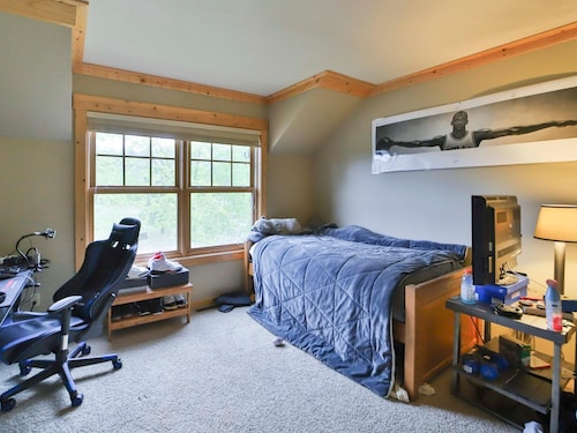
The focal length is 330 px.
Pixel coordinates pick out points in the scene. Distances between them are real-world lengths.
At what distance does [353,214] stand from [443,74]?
1.61 m

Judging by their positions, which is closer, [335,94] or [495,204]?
[495,204]

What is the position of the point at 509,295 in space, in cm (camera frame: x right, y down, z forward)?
(124, 44, 196)

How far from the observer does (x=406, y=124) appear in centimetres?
330

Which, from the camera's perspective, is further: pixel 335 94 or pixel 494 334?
pixel 335 94

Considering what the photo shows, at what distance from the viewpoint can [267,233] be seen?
12.0 ft

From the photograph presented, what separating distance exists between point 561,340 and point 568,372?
0.68 m

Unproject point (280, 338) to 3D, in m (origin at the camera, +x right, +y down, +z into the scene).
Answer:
(-0.07, 1.01, 2.76)

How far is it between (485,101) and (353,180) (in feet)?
4.78

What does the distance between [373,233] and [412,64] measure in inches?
64.4

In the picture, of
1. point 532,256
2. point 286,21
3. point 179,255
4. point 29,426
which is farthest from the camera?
point 179,255

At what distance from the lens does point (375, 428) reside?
5.85ft

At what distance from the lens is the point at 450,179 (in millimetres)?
3043

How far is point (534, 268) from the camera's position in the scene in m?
2.61

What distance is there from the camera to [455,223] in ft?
9.89

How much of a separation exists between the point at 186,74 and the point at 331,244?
2.11 metres

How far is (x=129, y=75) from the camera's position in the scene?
9.64ft

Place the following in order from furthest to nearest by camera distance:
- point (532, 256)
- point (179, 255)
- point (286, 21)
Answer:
1. point (179, 255)
2. point (532, 256)
3. point (286, 21)

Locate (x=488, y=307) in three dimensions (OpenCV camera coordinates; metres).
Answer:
(1.12, 0.51, 1.95)

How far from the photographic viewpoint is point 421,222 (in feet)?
10.7

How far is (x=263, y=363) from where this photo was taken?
2.40 m

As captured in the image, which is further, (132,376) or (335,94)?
(335,94)

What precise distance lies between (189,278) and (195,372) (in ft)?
4.31
